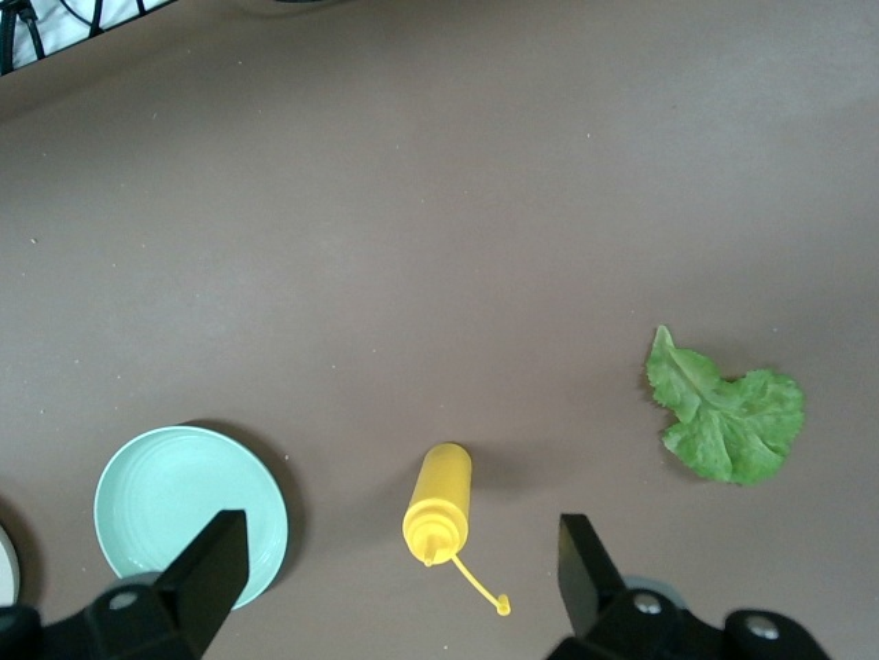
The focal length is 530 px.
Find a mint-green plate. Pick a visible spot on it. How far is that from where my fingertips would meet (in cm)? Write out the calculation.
Where the fingertips would meet: pixel (407, 525), depth ~ 16.4 cm
Mint-green plate: pixel (162, 487), depth ~ 53.9 cm
Ahead = object depth - fingertip depth = 53.9 - 16.4 = 37.5 cm
Right of the fingertips ~ -27.5 cm
Down from the fingertips ~ 9.9 cm
Distance = sqrt(ahead**2 + right**2 + down**2) = sqrt(37.5**2 + (-27.5)**2 + 9.9**2) = 47.5 cm
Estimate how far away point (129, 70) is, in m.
0.498
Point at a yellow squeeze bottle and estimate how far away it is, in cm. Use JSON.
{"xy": [434, 521], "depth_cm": 37.3}
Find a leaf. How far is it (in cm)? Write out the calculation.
Pixel: (736, 429)
Edge pixels: (654, 389), (790, 444)
Apparent span = sqrt((790 - 654)**2 + (444 - 389)**2) = 147 px
True span ~ 13.6 cm
Depth = focal length * true span / apparent span = 530 * 13.6 / 147 = 49.0 cm
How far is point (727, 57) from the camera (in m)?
0.455
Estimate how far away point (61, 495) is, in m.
0.558
